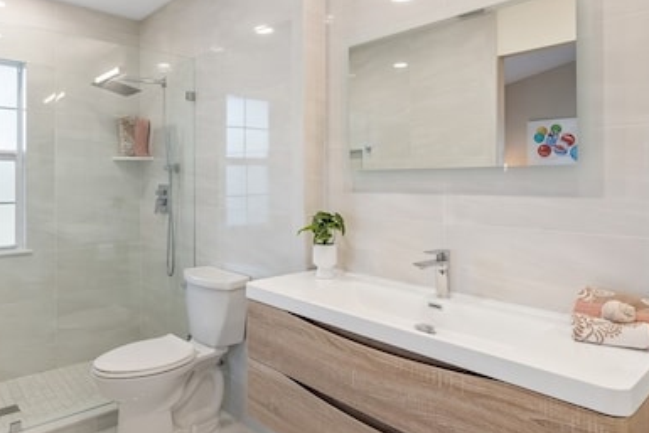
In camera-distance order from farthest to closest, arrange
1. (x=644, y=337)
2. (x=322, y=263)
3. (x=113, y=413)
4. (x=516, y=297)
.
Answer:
(x=113, y=413) → (x=322, y=263) → (x=516, y=297) → (x=644, y=337)

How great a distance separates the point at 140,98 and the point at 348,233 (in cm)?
150

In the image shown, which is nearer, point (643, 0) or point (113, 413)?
point (643, 0)

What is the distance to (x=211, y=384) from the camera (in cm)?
253

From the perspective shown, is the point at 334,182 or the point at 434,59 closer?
the point at 434,59

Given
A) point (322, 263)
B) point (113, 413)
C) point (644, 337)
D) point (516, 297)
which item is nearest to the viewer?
point (644, 337)

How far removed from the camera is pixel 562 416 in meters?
1.15

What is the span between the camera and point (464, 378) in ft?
4.31

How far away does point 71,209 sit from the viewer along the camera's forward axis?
2.44 m

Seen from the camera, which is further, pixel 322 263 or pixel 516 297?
pixel 322 263

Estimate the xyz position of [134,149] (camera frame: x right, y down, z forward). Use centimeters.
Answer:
(-114, -40, 268)

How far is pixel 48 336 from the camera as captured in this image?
2.44 metres

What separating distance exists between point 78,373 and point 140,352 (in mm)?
576

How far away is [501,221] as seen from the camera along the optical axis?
1743mm

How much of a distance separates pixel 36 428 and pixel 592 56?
2.78m

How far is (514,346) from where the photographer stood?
1424mm

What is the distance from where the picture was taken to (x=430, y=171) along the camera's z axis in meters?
1.91

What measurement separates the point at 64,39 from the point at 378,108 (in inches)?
66.5

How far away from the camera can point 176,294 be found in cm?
279

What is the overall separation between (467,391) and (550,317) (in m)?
0.48

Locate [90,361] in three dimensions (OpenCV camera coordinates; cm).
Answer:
(-132, 81, 257)

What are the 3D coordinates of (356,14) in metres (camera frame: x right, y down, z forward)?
(0.14, -0.91, 2.09)

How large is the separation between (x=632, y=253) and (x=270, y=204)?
57.5 inches
